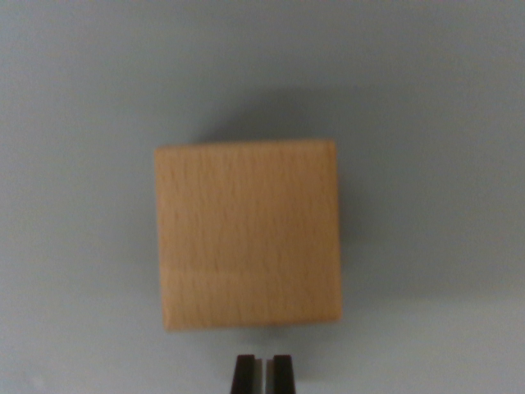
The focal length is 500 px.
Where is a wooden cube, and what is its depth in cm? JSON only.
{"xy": [248, 215], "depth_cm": 11.9}
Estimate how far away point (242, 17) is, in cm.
16.1
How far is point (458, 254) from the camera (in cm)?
16.8
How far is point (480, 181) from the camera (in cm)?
16.8
